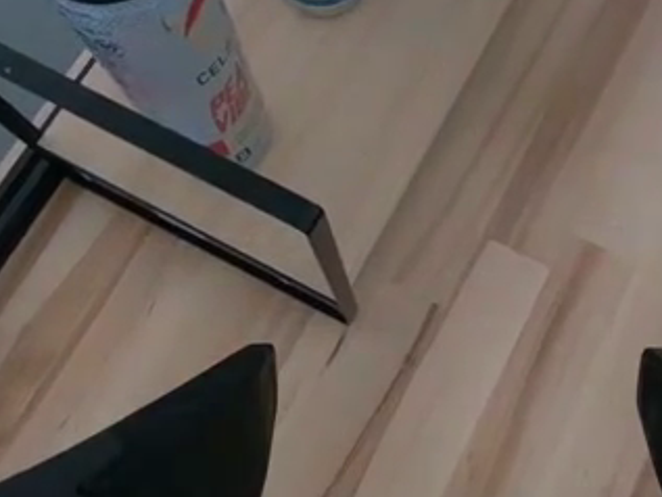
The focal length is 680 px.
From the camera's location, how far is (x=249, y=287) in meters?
0.41

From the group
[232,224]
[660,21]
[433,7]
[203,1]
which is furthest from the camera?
[660,21]

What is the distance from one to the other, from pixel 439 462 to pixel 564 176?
0.19m

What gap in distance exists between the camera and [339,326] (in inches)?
15.67

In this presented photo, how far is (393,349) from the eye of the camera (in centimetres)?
39.1

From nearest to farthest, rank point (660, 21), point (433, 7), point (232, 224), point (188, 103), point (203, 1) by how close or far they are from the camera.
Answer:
1. point (203, 1)
2. point (188, 103)
3. point (232, 224)
4. point (433, 7)
5. point (660, 21)

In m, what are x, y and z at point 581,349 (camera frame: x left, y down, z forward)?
(-0.146, 0.059, 0.378)

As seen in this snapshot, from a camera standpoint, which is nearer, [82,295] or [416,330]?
[416,330]

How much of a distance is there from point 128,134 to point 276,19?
19.7 centimetres

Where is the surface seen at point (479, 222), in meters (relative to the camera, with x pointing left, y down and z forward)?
(-0.091, -0.016, 0.407)

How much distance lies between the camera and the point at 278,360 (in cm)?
39.6

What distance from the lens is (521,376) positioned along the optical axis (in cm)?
37.8

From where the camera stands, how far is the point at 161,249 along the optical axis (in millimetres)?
423

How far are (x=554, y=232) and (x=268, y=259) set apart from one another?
0.566 feet

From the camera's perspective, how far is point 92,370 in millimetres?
406

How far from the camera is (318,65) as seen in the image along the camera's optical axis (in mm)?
399

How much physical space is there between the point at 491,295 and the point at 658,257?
105 mm

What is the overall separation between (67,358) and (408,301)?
20.0 centimetres

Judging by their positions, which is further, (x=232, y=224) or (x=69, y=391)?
(x=69, y=391)

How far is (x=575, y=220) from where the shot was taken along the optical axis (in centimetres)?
40.1

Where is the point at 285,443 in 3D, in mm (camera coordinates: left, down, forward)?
(25, 110, 382)

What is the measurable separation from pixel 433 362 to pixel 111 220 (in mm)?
214

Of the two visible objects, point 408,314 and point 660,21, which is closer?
point 408,314
